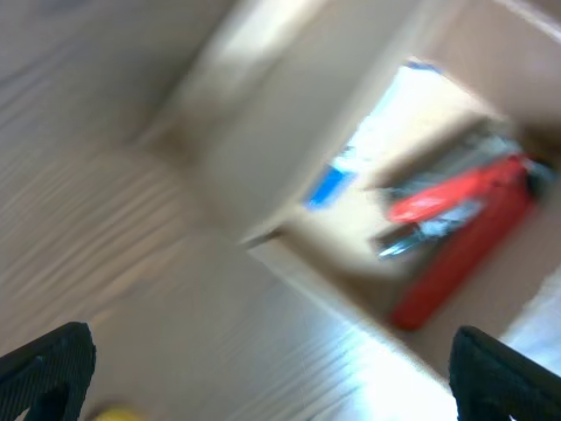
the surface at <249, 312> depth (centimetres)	31.3
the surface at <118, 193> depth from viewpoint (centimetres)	32.5
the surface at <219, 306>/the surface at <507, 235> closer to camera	surface at <507, 235>
